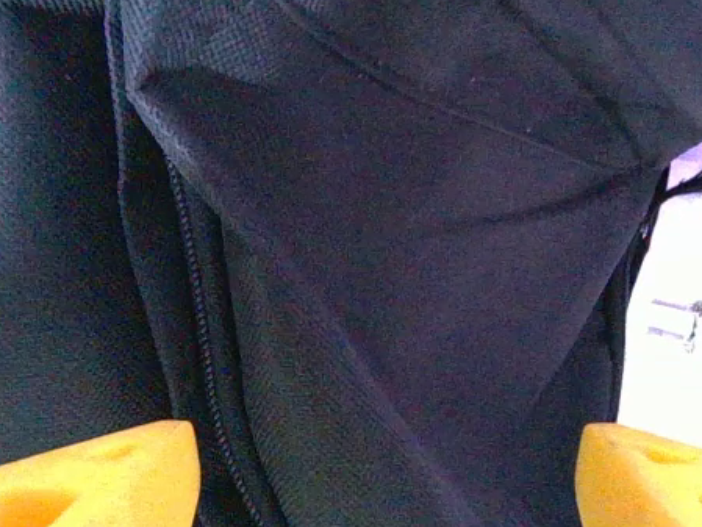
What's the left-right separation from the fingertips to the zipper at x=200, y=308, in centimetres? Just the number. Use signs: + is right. -4
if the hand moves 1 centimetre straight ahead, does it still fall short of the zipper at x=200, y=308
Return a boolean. true
